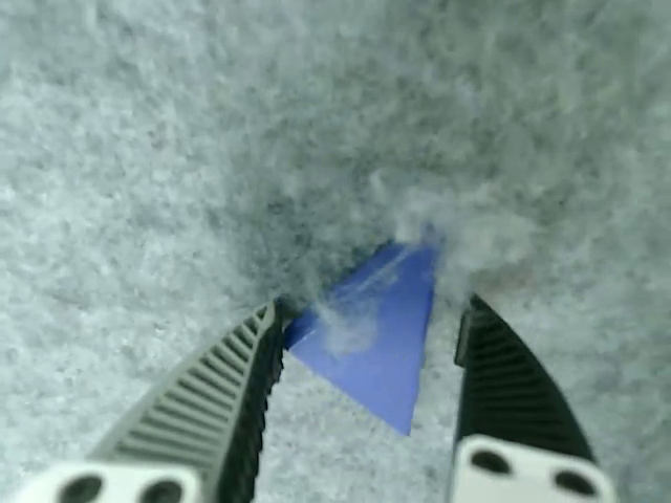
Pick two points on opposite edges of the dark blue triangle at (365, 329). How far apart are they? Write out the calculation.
Actual size ≈ 3.4 cm
Edges: (297, 318), (425, 339)
Size in the image = √((425 − 297)² + (339 − 318)²) = 130 px
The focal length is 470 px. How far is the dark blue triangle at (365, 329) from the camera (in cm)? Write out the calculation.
Depth = focal length × actual size / size in the image = 470 × 3.4 / 130 = 12.3 cm
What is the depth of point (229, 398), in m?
0.092
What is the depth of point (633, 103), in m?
0.102
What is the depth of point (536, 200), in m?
0.112
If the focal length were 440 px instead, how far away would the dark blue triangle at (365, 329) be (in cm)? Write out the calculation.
Depth = focal length × actual size / size in the image = 440 × 3.4 / 130 = 11.5 cm
